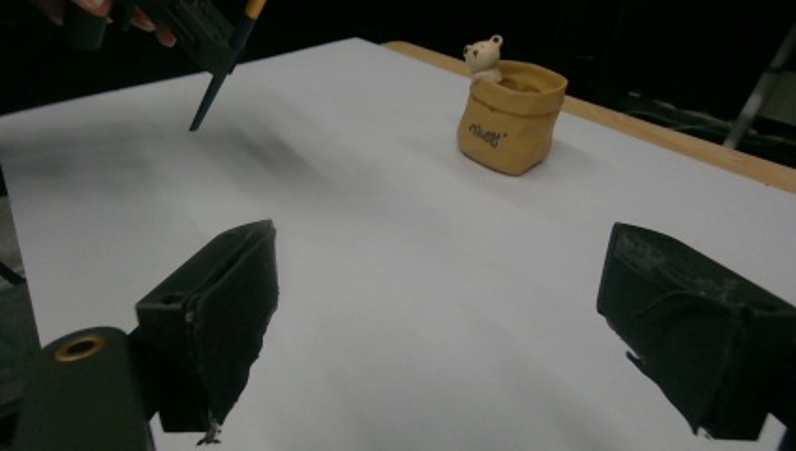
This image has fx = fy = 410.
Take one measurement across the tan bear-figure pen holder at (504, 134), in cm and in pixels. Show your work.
Real size ≈ 10.0 cm
Edge pixels: (490, 165), (518, 62)
Size in the image = sqrt((518 - 490)^2 + (165 - 62)^2) = 107 px
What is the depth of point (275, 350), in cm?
22.7
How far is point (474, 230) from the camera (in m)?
0.306
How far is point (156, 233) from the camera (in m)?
0.304
